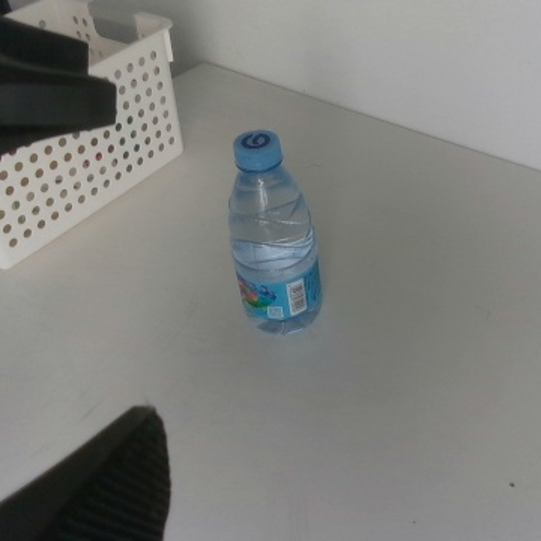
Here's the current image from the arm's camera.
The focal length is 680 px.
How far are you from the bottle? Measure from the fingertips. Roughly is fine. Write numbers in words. fourteen inches
